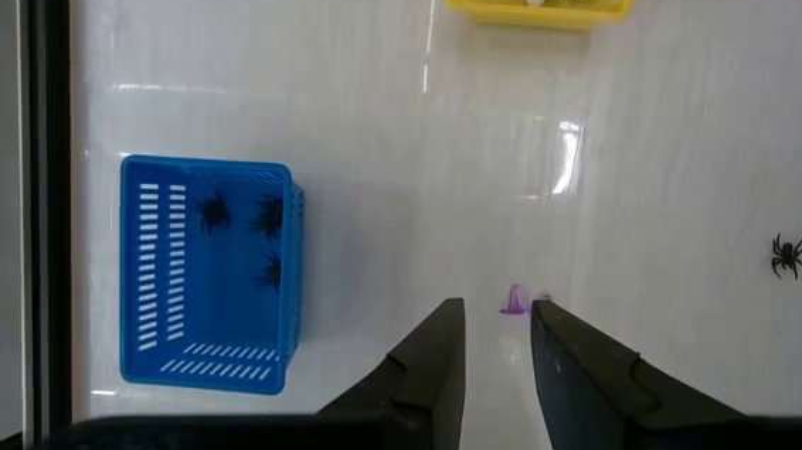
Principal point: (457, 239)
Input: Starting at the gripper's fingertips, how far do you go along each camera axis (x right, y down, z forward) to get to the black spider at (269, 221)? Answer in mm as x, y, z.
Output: (-151, -33, 234)
